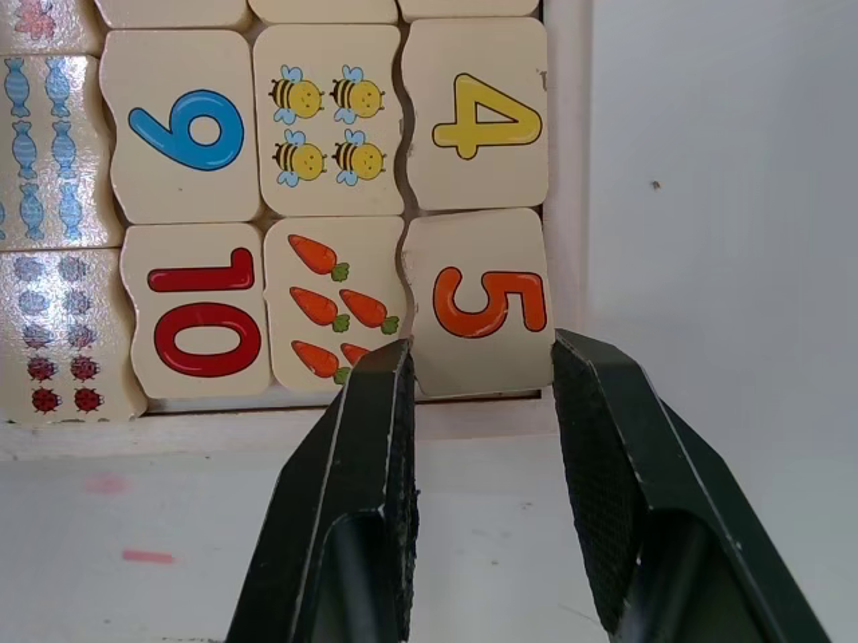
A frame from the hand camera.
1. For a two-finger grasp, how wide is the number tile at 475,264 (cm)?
Around 2.6 cm across.
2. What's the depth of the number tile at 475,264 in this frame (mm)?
I'd say 101 mm.
